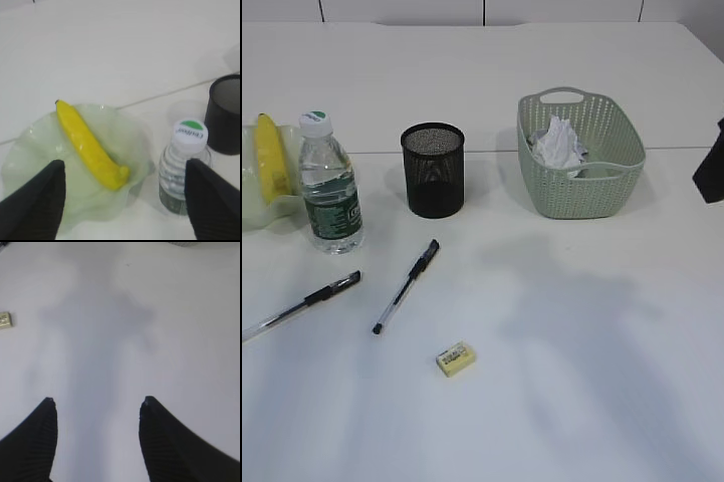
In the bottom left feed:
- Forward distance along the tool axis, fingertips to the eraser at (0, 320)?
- 26.0 cm in the pointing direction.
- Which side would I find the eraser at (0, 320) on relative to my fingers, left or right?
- Hmm, left.
